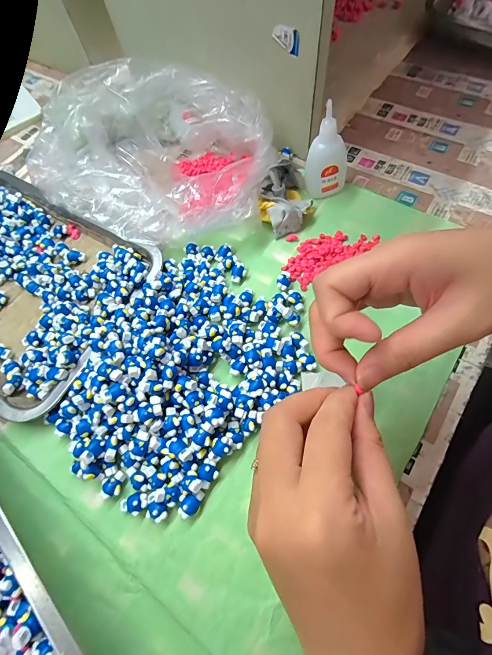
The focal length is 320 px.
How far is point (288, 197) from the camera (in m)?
0.335
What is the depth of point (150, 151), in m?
0.323
